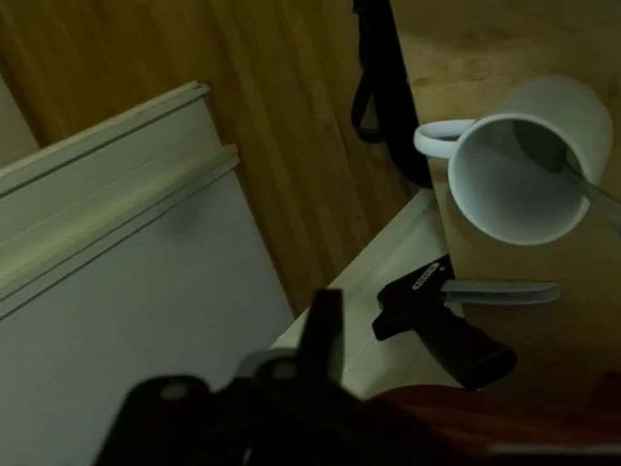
From the viewpoint of this photo, the white mug near (532, 163) is 0.39 metres away.
The z-distance from the camera to the spot at (4, 297) is 1.38 metres.
From the lens, the spot at (520, 260) is about 0.47 metres away.
Of the spot at (260, 205) and the spot at (386, 199), the shallower in depth is the spot at (386, 199).
Between the spot at (607, 341) and the spot at (186, 197), the more distant from the lens is the spot at (186, 197).
The z-distance from the camera to the spot at (60, 435) is 1.50 metres.
